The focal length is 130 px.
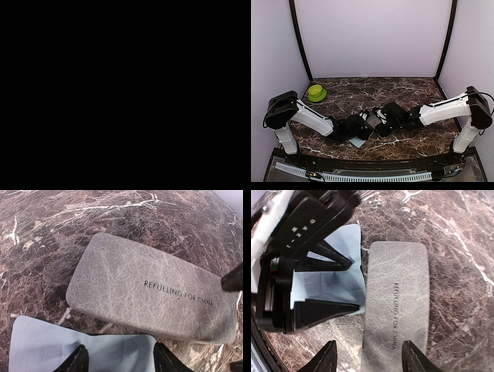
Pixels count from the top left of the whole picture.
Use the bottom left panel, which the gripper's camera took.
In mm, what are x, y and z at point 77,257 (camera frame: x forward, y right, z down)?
(128, -42, -25)

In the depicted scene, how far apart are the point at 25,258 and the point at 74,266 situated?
62mm

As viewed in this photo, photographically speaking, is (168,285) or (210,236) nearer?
(168,285)

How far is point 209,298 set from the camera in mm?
93

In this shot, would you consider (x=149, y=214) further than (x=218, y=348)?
Yes

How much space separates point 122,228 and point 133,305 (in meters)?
0.11

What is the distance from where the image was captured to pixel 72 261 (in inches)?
4.94

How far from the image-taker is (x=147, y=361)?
99 millimetres

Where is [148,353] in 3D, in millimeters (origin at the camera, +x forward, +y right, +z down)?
(102, 27, 64)

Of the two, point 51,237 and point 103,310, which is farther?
point 51,237

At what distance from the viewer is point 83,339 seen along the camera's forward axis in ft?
0.33

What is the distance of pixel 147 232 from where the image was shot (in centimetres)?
15.6

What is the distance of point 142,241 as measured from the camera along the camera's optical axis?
149 mm

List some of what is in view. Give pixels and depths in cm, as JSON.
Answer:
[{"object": "case", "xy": [152, 288], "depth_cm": 8.8}, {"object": "blue cloth", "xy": [45, 345], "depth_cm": 9.2}]

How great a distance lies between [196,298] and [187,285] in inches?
0.50

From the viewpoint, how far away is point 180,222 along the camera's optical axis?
7.09 inches

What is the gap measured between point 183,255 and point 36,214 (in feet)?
0.69

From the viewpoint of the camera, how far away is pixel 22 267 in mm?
115
